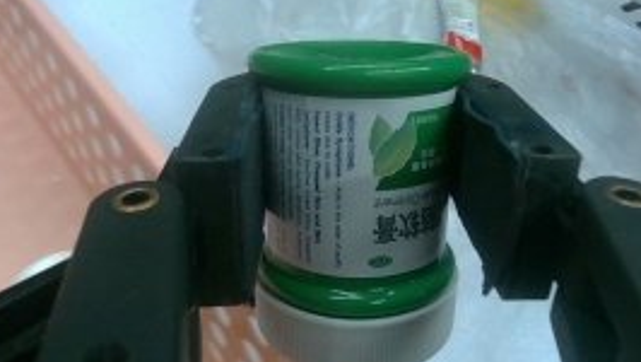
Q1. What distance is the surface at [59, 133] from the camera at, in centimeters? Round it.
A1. 22 centimetres

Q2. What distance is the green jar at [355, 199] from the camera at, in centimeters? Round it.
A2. 9 centimetres

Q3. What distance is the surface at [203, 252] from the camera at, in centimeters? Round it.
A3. 8 centimetres

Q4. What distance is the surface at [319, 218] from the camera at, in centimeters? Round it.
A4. 9 centimetres

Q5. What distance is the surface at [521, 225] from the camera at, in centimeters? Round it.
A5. 8 centimetres

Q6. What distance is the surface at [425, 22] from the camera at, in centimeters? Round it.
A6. 34 centimetres

